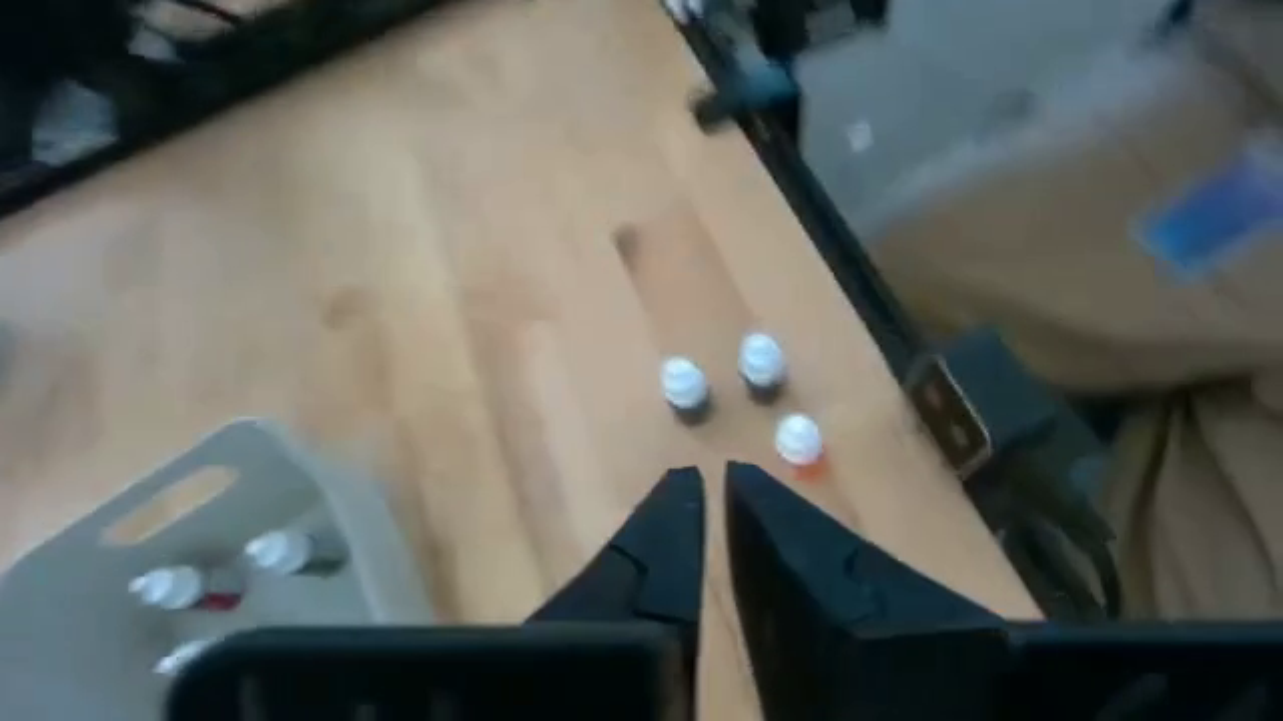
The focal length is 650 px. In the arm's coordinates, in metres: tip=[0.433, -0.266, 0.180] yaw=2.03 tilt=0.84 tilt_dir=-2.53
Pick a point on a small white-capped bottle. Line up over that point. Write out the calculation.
Small white-capped bottle: pixel (175, 587)
Where the gripper would land: (750, 611)
Offset right in the picture ~ -0.248 m
Offset up in the picture ~ 0.011 m
Picture right, in the arm's axes = (cos(yaw), sin(yaw)) = (cos(2.03), sin(2.03)) = (-0.443, 0.896)
Picture up, in the arm's axes = (-sin(yaw), cos(yaw)) = (-0.896, -0.443)
Move = offset right * picture right + offset up * picture up = -0.248 * (-0.443, 0.896) + 0.011 * (-0.896, -0.443) = (0.100, -0.227) m
Target = tip + move = (0.433, -0.266) + (0.100, -0.227) = (0.533, -0.493) m
Length of the move = sqrt(0.100**2 + (-0.227)**2) = 0.248 m
Lined up already (within 0.02 m)? 0.248 >= 0.02, so no
